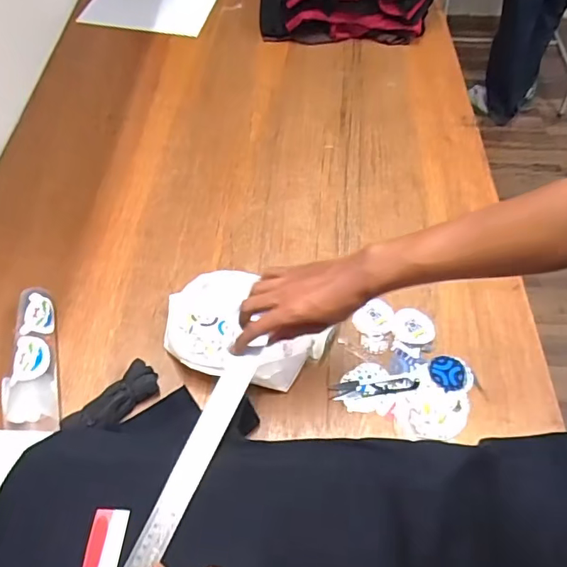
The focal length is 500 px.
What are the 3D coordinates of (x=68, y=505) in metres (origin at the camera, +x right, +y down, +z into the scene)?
(-0.212, 0.218, 0.493)

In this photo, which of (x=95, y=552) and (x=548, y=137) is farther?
(x=548, y=137)

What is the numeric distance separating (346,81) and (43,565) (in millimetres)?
968

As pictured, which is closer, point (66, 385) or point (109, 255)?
point (66, 385)

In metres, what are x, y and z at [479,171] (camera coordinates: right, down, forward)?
(0.361, -0.207, 0.923)

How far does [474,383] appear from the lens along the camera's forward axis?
680 millimetres

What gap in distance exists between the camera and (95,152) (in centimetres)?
93.7

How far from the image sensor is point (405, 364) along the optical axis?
0.69 meters

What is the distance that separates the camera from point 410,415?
2.128 feet

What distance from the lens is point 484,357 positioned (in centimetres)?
70.6

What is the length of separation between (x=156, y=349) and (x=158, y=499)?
0.791 ft

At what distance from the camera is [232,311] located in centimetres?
71.0

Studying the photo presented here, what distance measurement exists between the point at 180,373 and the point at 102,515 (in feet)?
0.72

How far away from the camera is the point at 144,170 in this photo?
2.935 ft

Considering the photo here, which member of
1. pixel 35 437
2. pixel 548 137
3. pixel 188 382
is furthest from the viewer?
pixel 548 137

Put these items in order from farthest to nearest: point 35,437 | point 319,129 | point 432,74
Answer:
point 432,74 → point 319,129 → point 35,437

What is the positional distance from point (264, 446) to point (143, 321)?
0.948ft

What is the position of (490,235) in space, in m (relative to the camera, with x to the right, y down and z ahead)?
(0.191, -0.044, 0.461)

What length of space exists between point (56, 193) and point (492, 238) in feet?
2.40

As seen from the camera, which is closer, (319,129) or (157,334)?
(157,334)

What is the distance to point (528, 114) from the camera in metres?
2.26

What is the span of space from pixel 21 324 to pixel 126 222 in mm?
237

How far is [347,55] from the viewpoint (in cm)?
109.5
